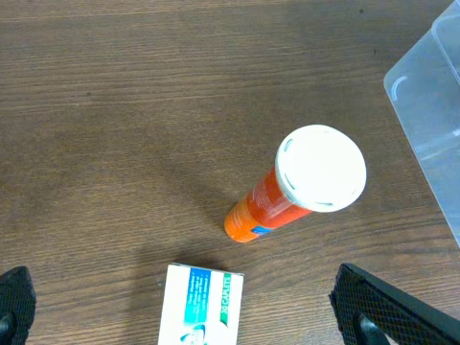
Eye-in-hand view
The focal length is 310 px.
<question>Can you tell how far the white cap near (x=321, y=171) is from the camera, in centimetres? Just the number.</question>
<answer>11.6</answer>
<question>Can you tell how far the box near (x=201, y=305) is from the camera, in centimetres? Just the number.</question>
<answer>19.9</answer>
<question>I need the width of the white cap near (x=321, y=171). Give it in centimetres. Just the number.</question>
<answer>3.4</answer>
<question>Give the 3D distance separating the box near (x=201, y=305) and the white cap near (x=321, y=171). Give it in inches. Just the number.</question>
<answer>4.9</answer>
